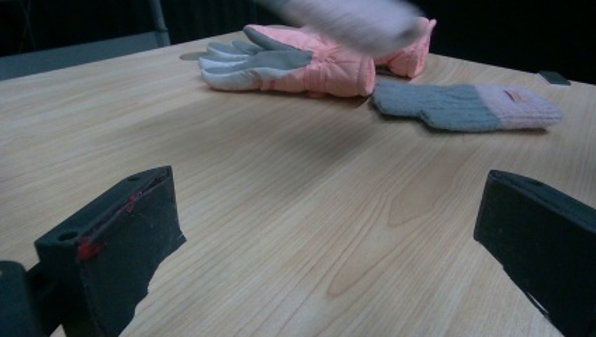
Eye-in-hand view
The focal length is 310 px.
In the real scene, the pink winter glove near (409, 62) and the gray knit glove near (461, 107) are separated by ten centimetres, point to point.
